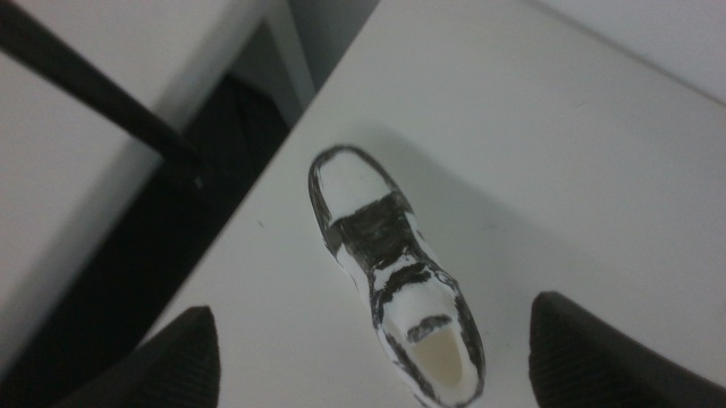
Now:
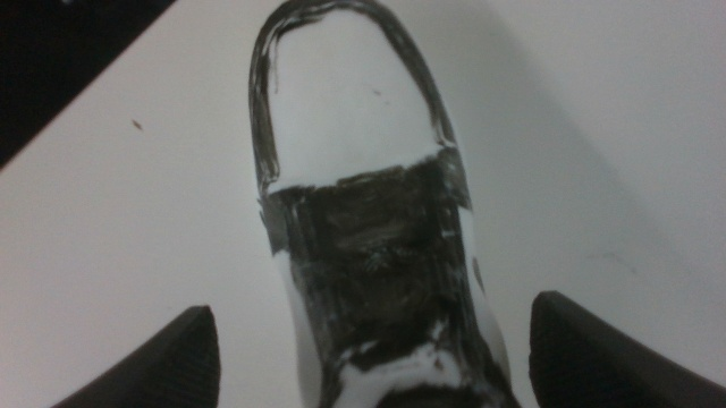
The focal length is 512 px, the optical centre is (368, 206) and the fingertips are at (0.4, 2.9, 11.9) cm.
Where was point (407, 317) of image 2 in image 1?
[393, 249]
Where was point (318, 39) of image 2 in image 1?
[334, 164]
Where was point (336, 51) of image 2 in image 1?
[342, 166]
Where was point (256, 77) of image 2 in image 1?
[313, 184]
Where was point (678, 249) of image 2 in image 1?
[523, 217]
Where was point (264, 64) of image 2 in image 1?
[316, 178]
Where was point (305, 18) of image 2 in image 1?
[328, 158]
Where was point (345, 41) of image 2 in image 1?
[345, 162]
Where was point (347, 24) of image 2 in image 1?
[344, 156]
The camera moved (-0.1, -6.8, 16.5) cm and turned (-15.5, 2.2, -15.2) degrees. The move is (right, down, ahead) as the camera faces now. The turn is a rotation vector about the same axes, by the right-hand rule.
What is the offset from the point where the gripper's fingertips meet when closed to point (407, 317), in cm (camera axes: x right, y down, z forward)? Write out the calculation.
Same point in image 1: (393, 249)
Lens distortion: small
Corrected for the turn = (393, 249) rotated by (15.5, -2.2, 15.2) degrees = (380, 113)
Disparity in y = 113 - 317 = -204 px
Pixels from centre = 113 - 206 = -93 px
Depth = (focal length × move down - pixels from centre × move ahead) / disparity = (512 × (-6.8) - (-93) × 16.5) / (-204) = (-3481.6 - (-1534.5)) / (-204) = -1947.1 / (-204) = 9.5 cm
Right of the camera = (x - centre x) × depth / focal length = (407 - 368) × 9.5 / 512 = 0.7 cm
Down from the camera = (y - centre y) × depth / focal length = (317 - 206) × 9.5 / 512 = 2.1 cm
From the fingertips = (right, down, depth) - fingertips = (0.7, 2.1, 9.5) - (0.4, 2.9, 11.9) = (0.3, -0.8, -2.4) cm
Between the fingers? maybe
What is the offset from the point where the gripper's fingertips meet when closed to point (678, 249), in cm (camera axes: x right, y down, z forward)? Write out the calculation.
Same point in image 1: (523, 217)
Lens distortion: small
Corrected for the turn = (523, 217) rotated by (15.5, -2.2, 15.2) degrees = (515, 117)
Disparity in x = 515 - 678 = -163 px
Pixels from centre = 515 - 368 = 147 px
Depth = (focal length × move right - pixels from centre × move ahead) / disparity = (512 × (-0.1) - 147 × 16.5) / (-163) = (-51.2 - 2425.5) / (-163) = -2476.7 / (-163) = 15.2 cm
Right of the camera = (x - centre x) × depth / focal length = (678 - 368) × 15.2 / 512 = 9.2 cm
Down from the camera = (y - centre y) × depth / focal length = (249 - 206) × 15.2 / 512 = 1.3 cm
From the fingertips = (right, down, depth) - fingertips = (9.2, 1.3, 15.2) - (0.4, 2.9, 11.9) = (8.8, -1.6, 3.3) cm
Between the fingers? no
